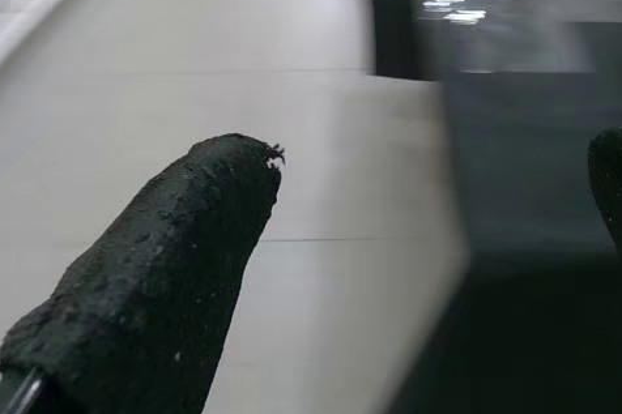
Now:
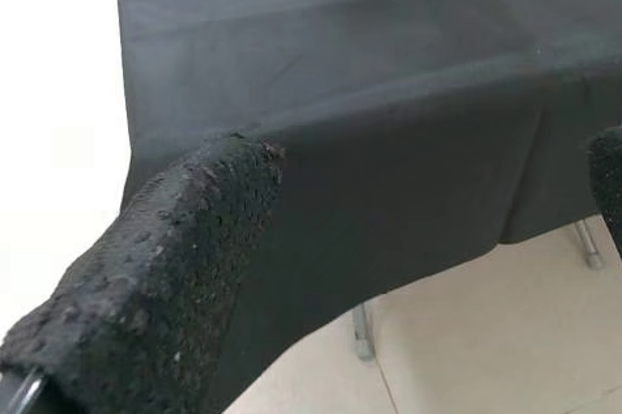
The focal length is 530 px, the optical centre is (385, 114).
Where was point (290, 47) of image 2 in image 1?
hidden
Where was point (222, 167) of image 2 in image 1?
on the gripper
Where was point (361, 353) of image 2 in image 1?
out of view
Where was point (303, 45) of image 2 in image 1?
hidden
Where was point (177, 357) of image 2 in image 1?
on the gripper
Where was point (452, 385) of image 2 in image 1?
out of view
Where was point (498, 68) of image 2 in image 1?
out of view
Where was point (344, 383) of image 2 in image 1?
out of view
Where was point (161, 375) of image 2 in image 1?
on the gripper
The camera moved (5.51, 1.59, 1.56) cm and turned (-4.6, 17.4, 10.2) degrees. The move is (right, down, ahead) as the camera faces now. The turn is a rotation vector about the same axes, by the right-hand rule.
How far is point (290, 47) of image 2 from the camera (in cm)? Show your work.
In image 1: hidden, so can't triangulate
Estimated depth: about 20.9 cm
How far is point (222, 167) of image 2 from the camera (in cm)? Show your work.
In image 1: it moves with the camera, so can't triangulate
Estimated depth: about 8.2 cm
